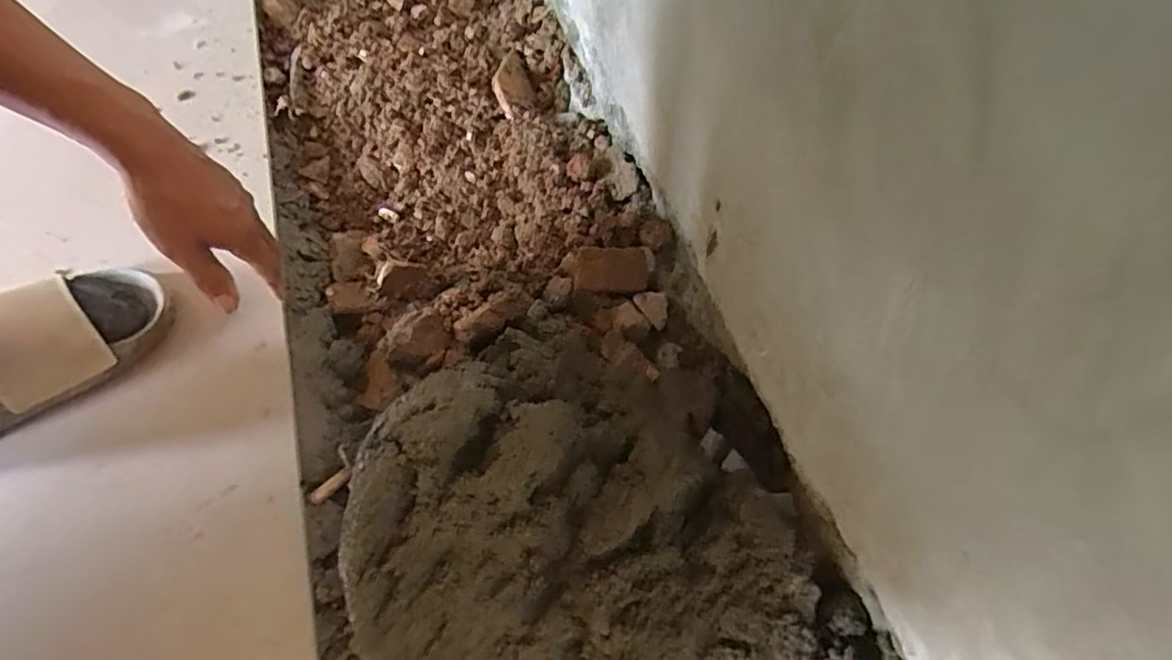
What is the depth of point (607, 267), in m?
0.553
